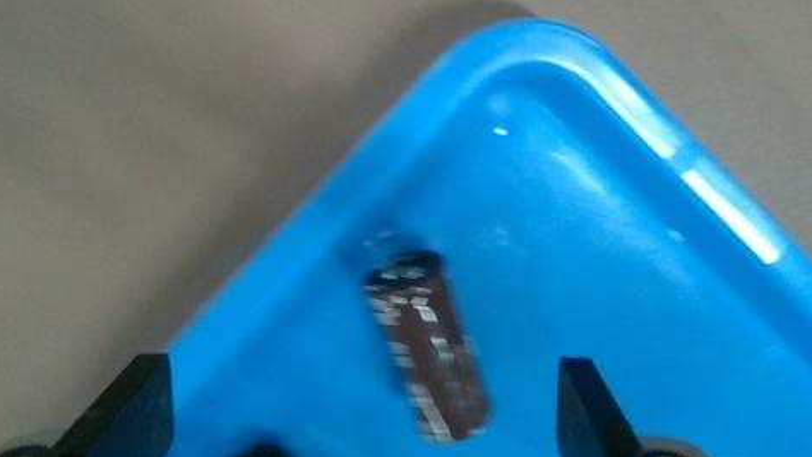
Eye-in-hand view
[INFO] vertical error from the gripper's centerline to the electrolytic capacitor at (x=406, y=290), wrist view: up by 0.009m
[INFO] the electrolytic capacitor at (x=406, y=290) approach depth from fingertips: 0.053m
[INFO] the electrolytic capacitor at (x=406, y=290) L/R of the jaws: right
